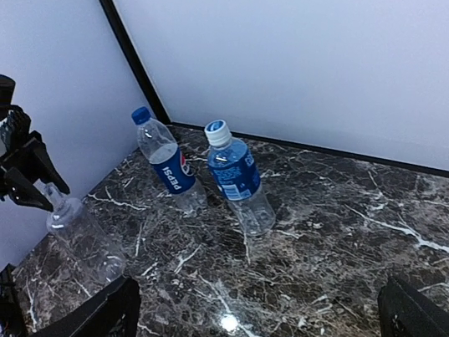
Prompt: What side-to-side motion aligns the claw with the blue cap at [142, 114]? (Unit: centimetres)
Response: left: 19

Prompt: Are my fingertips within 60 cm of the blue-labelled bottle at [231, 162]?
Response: yep

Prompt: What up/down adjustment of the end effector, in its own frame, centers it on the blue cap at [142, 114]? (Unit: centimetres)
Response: down: 5

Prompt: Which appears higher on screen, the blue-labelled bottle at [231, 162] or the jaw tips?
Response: the blue-labelled bottle at [231, 162]

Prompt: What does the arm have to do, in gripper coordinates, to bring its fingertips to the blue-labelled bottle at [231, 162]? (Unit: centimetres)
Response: left: 4 / down: 9 / forward: 27

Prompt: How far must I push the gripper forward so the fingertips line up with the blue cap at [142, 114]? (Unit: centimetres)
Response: 35

